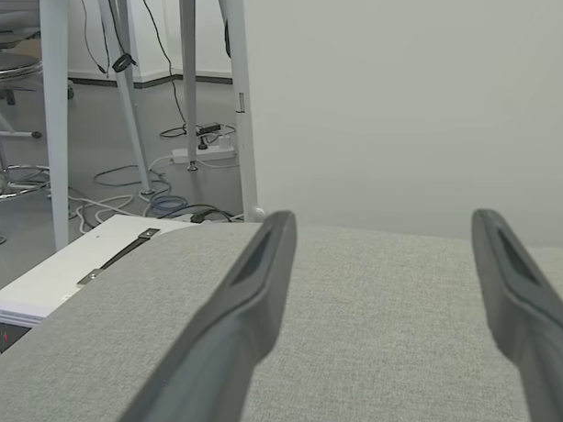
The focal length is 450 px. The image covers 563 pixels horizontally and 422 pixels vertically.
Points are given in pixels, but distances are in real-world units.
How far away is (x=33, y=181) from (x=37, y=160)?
514 mm

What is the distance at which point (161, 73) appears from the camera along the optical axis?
10.154ft

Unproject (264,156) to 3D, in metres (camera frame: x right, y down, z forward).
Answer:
(-0.028, -0.099, 0.817)

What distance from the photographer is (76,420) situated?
1.052 ft

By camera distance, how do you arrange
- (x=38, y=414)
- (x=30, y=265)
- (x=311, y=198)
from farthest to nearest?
(x=30, y=265) > (x=311, y=198) > (x=38, y=414)

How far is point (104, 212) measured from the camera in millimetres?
1501

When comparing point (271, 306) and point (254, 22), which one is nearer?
point (271, 306)

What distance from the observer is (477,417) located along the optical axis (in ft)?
0.90

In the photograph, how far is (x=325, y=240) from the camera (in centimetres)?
51.0

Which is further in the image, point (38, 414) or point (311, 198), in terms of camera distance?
point (311, 198)

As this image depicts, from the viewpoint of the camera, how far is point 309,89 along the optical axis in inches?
28.59

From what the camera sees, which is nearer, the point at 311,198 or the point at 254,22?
the point at 254,22

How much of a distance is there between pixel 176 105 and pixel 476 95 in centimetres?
223.3

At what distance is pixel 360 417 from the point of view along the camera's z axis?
11.33 inches

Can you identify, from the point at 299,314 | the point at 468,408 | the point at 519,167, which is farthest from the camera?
the point at 519,167

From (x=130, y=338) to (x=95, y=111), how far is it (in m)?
2.51

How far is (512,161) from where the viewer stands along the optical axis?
0.65m

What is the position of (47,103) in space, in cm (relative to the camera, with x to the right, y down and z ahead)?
(-51.8, -24.4, 109.4)

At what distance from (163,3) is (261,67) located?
8.019 feet

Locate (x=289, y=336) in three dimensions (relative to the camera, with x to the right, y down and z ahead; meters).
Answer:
(0.007, 0.099, 0.363)

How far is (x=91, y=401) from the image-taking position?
0.33 m

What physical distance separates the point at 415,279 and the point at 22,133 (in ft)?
7.47

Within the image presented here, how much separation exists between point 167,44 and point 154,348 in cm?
291.7
